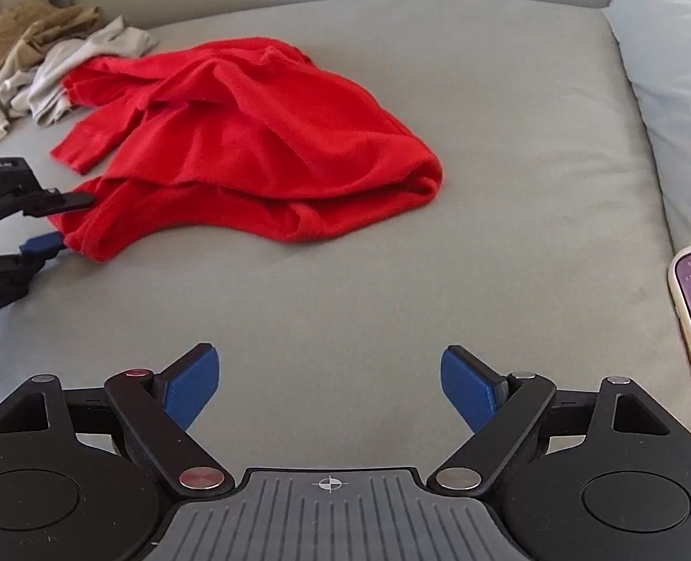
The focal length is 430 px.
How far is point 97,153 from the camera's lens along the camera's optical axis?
347mm

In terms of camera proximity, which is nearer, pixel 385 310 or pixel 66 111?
pixel 385 310

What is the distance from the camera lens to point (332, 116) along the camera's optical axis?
267mm

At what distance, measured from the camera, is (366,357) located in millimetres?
202

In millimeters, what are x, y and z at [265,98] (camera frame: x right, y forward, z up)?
(-51, 255, 115)

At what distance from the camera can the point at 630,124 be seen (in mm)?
284

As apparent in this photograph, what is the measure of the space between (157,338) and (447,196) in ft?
0.611

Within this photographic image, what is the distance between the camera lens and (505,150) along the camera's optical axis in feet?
0.884

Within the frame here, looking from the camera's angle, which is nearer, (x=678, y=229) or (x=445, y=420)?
(x=445, y=420)

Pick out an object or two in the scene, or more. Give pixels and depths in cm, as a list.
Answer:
- sofa cushion (383, 265): 23.0 cm

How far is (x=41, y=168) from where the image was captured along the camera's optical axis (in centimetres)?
36.5

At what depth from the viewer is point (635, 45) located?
310mm

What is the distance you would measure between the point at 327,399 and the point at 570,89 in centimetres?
30.7

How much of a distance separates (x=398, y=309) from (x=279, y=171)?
11.2 cm

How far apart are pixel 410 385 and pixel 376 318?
38 mm

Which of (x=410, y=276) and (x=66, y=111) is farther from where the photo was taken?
(x=66, y=111)

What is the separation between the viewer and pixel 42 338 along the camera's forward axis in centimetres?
23.2

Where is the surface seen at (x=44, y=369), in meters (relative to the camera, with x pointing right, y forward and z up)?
(-0.186, 0.219, -0.058)
